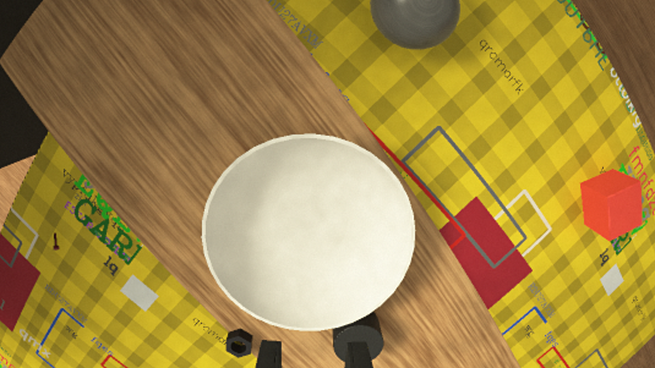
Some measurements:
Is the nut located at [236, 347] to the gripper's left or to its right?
left
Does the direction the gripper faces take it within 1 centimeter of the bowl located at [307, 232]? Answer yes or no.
no
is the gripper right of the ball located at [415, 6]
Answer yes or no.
no
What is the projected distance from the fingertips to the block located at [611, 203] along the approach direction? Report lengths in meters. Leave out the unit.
0.138
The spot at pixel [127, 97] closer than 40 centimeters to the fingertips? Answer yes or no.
yes
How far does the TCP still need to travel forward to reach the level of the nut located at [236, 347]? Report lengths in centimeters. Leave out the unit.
17.5
